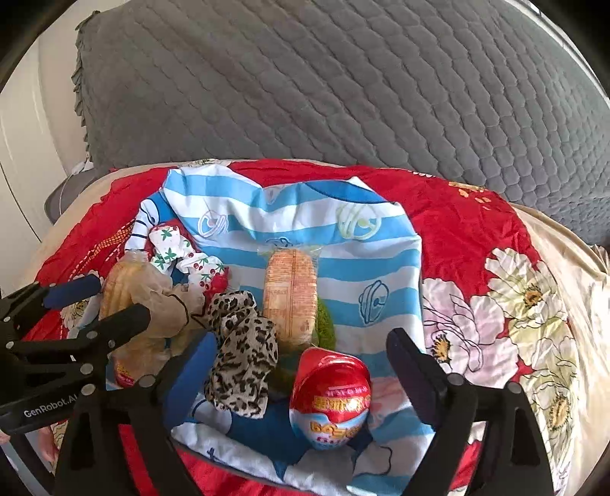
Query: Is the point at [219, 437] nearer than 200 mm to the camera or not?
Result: yes
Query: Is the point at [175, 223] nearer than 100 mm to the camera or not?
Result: no
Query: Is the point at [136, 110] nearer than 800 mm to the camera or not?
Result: yes
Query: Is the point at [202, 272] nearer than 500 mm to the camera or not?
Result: yes
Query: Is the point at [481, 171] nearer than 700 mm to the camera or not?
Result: yes
